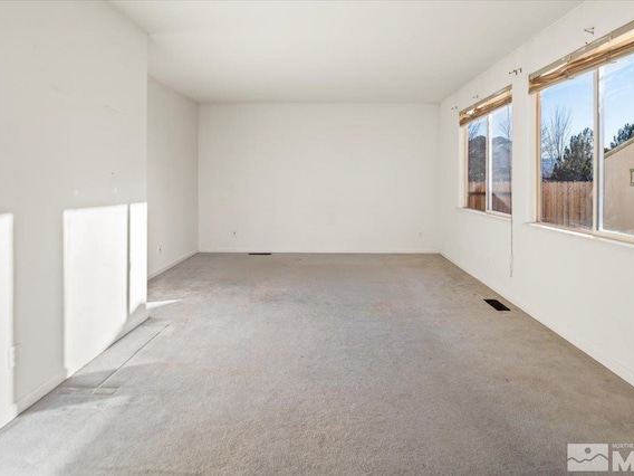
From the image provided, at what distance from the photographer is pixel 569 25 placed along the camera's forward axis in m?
3.69

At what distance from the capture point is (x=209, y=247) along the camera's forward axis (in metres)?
8.52

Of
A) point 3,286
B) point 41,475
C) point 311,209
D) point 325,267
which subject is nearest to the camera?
point 41,475

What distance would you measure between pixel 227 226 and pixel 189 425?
6.28 meters

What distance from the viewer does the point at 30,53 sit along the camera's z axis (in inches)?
103

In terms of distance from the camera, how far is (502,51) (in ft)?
16.0

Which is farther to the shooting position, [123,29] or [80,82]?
[123,29]

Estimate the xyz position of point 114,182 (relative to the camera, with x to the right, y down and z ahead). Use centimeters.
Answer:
(-151, -41, 367)

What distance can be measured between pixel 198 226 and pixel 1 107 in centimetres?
612

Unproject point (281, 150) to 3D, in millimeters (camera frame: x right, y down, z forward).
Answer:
(-601, -1504, 8372)

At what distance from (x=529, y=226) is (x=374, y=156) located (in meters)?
4.29

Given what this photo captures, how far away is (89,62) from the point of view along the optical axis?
10.7ft

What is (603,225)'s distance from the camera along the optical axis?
344cm

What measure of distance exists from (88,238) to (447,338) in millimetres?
2670

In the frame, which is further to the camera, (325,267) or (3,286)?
(325,267)

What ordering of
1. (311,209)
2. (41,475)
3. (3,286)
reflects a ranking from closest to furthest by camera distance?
(41,475)
(3,286)
(311,209)

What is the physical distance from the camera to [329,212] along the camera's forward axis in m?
8.46

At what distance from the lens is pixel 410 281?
234 inches

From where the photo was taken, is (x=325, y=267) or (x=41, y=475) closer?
(x=41, y=475)

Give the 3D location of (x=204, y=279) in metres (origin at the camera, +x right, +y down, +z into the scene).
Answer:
(-1.38, 0.52, 6.05)

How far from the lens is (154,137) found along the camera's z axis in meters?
6.35

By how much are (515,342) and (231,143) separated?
609cm

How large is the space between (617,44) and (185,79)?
497cm
